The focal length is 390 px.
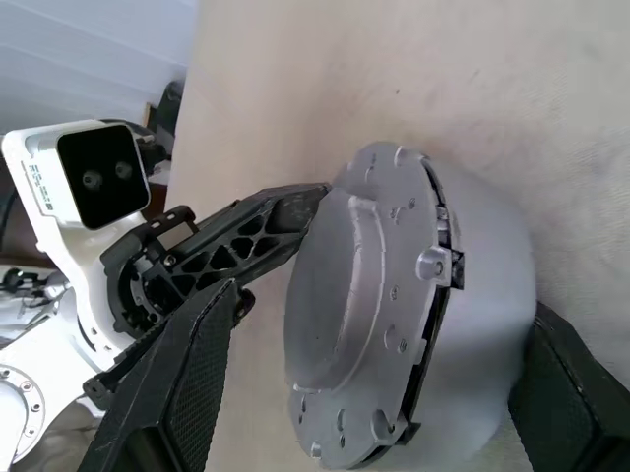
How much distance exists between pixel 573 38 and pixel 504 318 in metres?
0.074

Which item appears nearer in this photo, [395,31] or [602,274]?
[602,274]

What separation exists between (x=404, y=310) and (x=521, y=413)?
3.1cm

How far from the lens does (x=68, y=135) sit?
13.8 centimetres

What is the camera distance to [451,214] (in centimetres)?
8.0

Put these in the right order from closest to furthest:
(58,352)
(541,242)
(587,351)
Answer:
1. (587,351)
2. (541,242)
3. (58,352)

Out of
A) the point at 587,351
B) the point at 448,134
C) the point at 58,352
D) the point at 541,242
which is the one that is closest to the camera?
the point at 587,351

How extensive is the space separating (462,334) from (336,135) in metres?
0.131

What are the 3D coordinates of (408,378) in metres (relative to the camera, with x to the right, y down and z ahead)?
(0.019, 0.028, 0.075)

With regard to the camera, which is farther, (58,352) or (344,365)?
(58,352)

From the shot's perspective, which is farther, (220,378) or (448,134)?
(448,134)

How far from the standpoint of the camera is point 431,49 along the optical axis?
5.42 inches

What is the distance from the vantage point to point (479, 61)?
118mm

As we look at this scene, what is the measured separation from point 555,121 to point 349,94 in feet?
0.333

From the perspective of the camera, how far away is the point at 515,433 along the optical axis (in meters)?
0.091

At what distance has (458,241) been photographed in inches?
3.02

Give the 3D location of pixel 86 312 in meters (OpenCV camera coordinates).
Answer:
(-0.087, 0.030, 0.148)

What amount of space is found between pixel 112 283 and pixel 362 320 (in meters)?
0.102

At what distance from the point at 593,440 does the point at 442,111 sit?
0.100m

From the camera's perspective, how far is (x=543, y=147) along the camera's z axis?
0.318 ft

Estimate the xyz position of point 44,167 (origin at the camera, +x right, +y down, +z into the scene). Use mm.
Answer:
(-98, -25, 141)

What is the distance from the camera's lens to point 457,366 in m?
0.076

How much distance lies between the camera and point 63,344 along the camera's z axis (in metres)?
0.207
